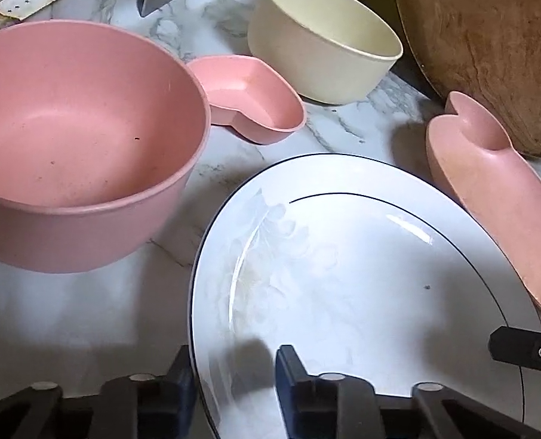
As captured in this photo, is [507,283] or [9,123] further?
[507,283]

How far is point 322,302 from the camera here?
0.207m

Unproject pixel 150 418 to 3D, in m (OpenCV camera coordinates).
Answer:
(-0.028, 0.046, 0.095)

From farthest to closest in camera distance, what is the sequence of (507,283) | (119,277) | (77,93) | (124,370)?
1. (507,283)
2. (77,93)
3. (119,277)
4. (124,370)

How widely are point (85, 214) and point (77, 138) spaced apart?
9.8 cm

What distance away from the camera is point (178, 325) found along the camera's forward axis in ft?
0.589

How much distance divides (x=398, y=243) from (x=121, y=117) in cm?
16.2

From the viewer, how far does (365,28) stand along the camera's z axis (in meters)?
0.348

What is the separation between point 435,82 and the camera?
0.402 metres

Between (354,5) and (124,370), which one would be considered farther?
(354,5)

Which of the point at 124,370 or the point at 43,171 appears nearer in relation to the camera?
the point at 124,370

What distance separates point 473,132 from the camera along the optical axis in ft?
1.227

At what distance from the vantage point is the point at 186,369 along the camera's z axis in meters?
0.121

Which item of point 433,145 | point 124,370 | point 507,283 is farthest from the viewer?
point 433,145

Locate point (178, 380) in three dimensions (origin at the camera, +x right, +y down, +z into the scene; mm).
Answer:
(-23, 40, 106)

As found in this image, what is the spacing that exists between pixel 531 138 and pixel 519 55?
103 mm

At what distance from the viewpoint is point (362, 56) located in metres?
0.277

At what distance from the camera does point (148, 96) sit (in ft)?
0.666

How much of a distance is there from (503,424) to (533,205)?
0.346 m

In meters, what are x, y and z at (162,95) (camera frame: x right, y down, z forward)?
(-0.049, -0.058, 0.198)

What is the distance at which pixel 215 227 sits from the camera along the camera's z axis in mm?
171

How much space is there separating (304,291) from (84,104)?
5.69 inches

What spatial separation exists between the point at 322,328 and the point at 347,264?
0.133ft
